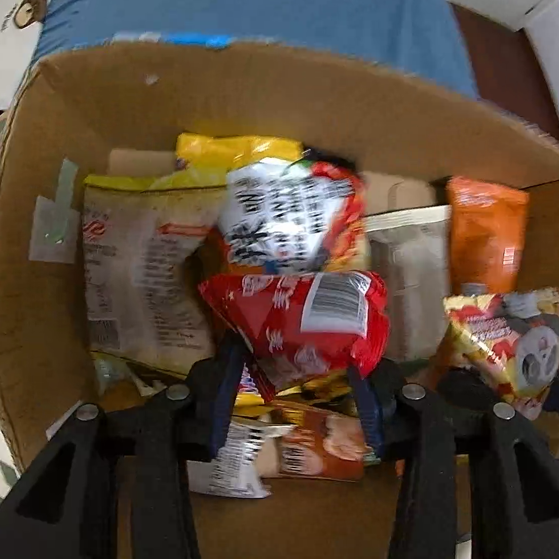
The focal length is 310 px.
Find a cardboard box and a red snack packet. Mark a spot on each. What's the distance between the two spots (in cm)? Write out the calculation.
Cardboard box: pixel (83, 105), depth ≈ 11.5 cm
Red snack packet: pixel (303, 324), depth ≈ 9.3 cm
Difference across the image ≈ 14.0 cm
Depth difference = 11.5 - 9.3 = 2.2 cm
Total distance = sqrt(difference across the image^2 + depth difference^2) = sqrt(14.0^2 + 2.2^2) = 14.2 cm
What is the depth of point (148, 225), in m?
0.140
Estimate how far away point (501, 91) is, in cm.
120.1
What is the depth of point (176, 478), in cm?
4.8
